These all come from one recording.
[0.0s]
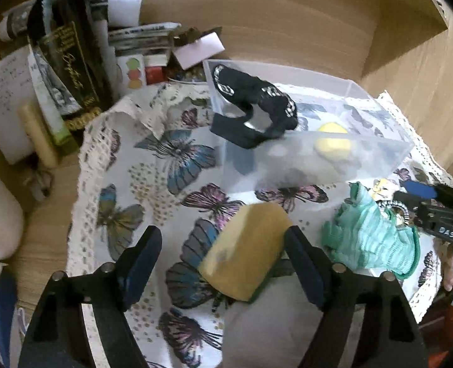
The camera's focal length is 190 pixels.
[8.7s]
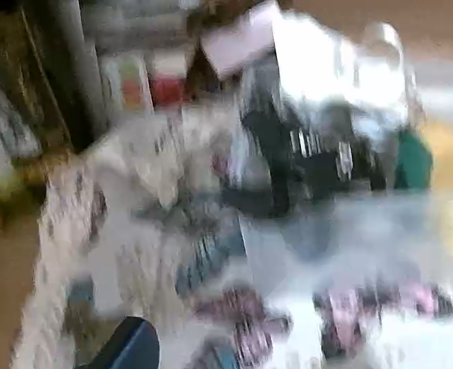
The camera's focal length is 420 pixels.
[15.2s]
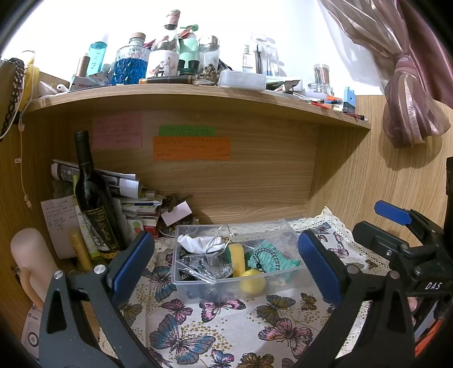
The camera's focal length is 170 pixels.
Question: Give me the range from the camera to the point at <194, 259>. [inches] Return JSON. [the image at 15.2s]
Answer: {"estimate_in": 10.2}

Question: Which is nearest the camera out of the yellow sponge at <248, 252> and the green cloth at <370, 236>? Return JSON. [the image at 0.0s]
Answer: {"estimate": "yellow sponge"}

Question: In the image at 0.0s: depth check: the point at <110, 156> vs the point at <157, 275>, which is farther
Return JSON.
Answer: {"estimate": "point at <110, 156>"}

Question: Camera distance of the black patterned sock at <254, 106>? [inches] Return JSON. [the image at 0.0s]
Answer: {"estimate_in": 4.6}

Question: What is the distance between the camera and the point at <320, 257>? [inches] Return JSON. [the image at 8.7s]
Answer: {"estimate_in": 7.9}

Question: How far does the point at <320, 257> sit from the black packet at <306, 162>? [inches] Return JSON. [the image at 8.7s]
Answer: {"estimate_in": 2.0}

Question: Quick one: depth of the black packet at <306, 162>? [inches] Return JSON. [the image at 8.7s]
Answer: {"estimate_in": 7.0}

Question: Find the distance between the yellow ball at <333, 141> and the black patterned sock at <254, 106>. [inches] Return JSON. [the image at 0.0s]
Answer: {"estimate_in": 2.8}

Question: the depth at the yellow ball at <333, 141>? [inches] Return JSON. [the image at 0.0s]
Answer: {"estimate_in": 5.3}

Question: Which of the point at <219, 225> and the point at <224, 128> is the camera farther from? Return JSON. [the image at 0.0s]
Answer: {"estimate": "point at <219, 225>"}

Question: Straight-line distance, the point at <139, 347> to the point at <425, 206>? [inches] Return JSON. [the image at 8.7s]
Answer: {"estimate_in": 5.3}

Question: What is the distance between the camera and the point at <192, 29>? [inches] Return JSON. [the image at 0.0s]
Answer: {"estimate_in": 8.6}

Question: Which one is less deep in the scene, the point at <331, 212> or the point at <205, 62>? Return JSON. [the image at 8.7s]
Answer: {"estimate": "point at <331, 212>"}

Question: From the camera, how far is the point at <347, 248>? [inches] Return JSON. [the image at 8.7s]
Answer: {"estimate_in": 7.7}

